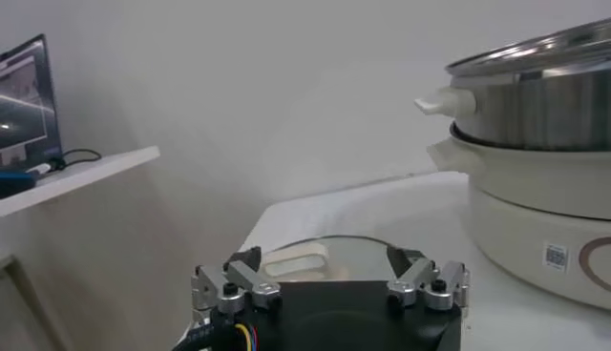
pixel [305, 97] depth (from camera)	66.3 cm
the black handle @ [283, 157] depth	not in the image
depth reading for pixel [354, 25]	60.2 cm
